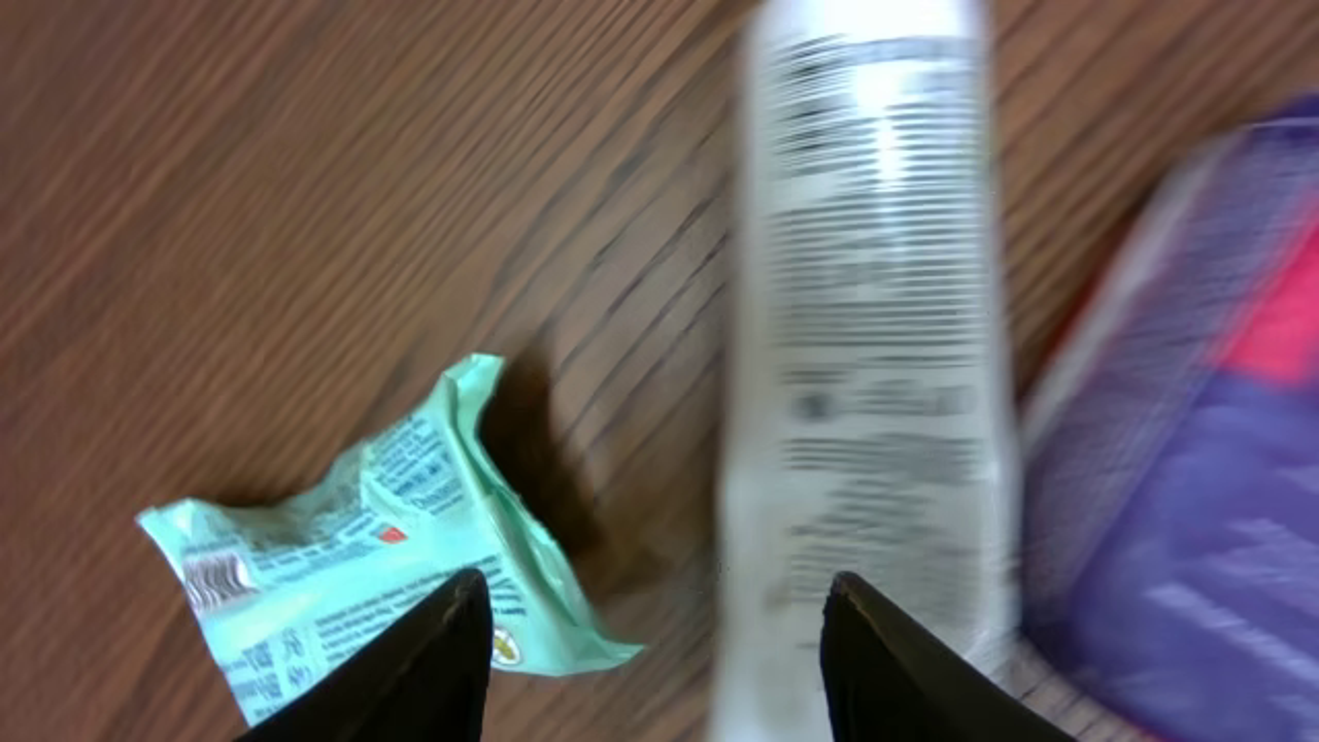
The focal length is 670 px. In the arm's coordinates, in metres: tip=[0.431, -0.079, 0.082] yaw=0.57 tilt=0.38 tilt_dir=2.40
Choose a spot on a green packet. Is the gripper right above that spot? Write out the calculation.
Green packet: pixel (303, 569)
Spot straight below the gripper: (689, 475)
Gap right in the picture: about -0.101 m
Gap up in the picture: about -0.023 m
Picture right, in the arm's axes = (cos(yaw), sin(yaw)) = (cos(0.57), sin(0.57)) = (0.842, 0.540)
Picture up, in the arm's axes = (-sin(yaw), cos(yaw)) = (-0.540, 0.842)
Move = gap right * picture right + gap up * picture up = -0.101 * (0.842, 0.540) + (-0.023) * (-0.540, 0.842) = (-0.073, -0.074) m
Target = tip + move = (0.431, -0.079) + (-0.073, -0.074) = (0.358, -0.153) m
Distance to move = sqrt((-0.073)^2 + (-0.074)^2) = 0.104 m
Lined up (within 0.02 m)? 0.104 >= 0.02, so no
